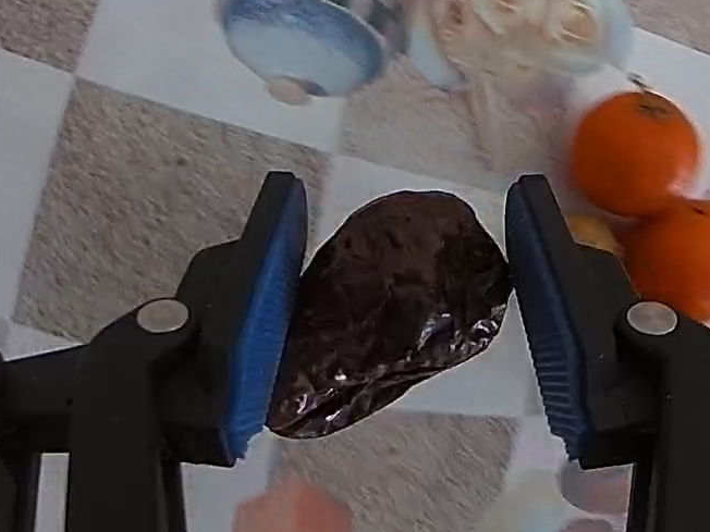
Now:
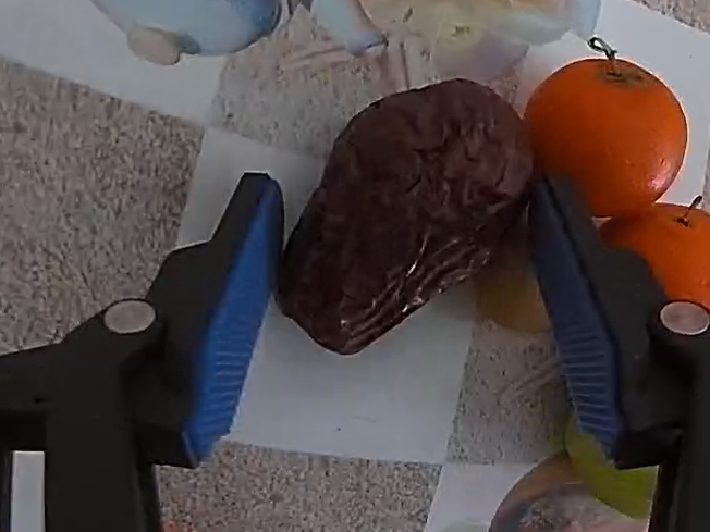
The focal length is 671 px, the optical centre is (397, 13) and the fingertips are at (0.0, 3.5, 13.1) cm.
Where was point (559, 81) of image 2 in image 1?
[601, 105]
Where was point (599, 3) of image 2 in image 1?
[630, 40]
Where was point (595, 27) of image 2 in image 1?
[627, 60]
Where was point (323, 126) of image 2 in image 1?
[422, 148]
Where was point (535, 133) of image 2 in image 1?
[584, 147]
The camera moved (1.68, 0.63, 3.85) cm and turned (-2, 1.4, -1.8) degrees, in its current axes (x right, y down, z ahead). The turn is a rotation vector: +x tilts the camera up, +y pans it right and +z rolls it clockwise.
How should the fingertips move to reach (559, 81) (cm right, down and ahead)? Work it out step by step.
Match in image 1: (601, 105)
Lens distortion: too large to triangulate
Estimated depth ≈ 13.9 cm
Right of the camera = (x - centre x) * depth / focal length = (559 - 397) * 13.9 / 671 = 3.4 cm
Down from the camera = (y - centre y) * depth / focal length = (81 - 13) * 13.9 / 671 = 1.4 cm
From the fingertips = (right, down, depth) - fingertips = (3.4, 1.4, 13.9) - (0.0, 3.5, 13.1) = (3.4, -2.1, 0.8) cm
Between the fingers? maybe
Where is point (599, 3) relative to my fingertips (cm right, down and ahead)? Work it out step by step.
Match in image 1: (630, 40)
Lens distortion: too large to triangulate
Estimated depth ≈ 17.2 cm
Right of the camera ≈ 5.4 cm
Down from the camera ≈ -0.2 cm
From the fingertips = (right, down, depth) - fingertips = (5.4, -0.2, 17.2) - (0.0, 3.5, 13.1) = (5.4, -3.7, 4.1) cm
Between the fingers? no
